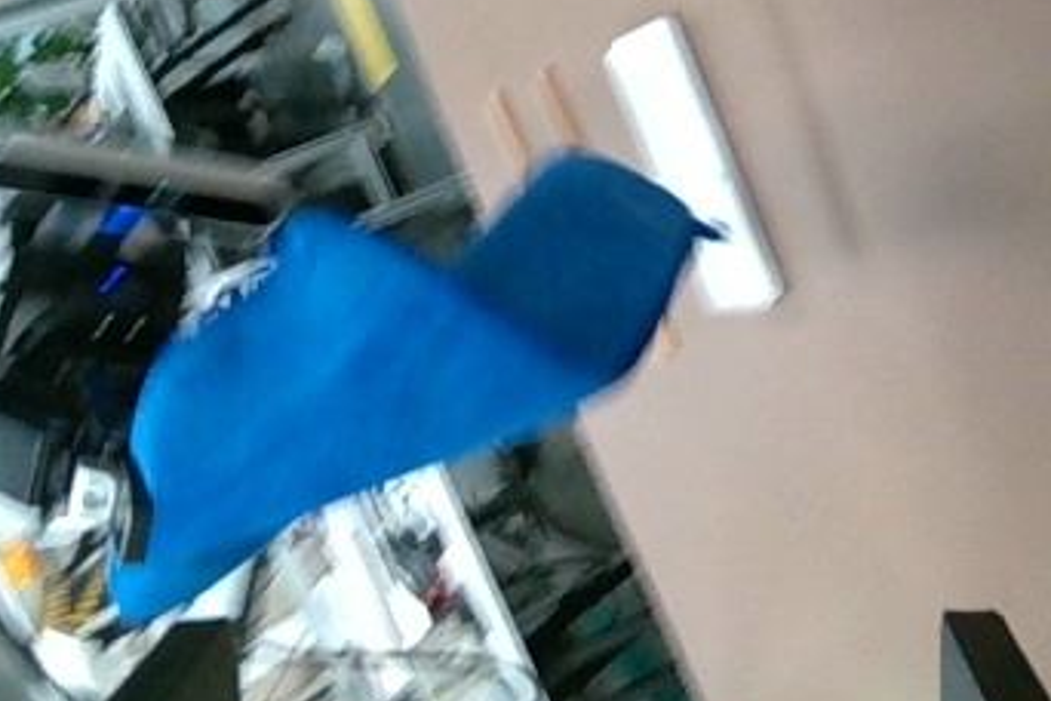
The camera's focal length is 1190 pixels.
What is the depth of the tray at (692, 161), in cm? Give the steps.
True size ≈ 25.6 cm
Edges: (636, 30), (753, 311)
Apparent size = sqrt((753 - 636)^2 + (311 - 30)^2) = 304 px
Depth = focal length * true size / apparent size = 1190 * 25.6 / 304 = 100.2 cm
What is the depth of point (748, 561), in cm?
124.8
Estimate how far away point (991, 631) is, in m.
0.139
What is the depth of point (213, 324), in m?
0.426
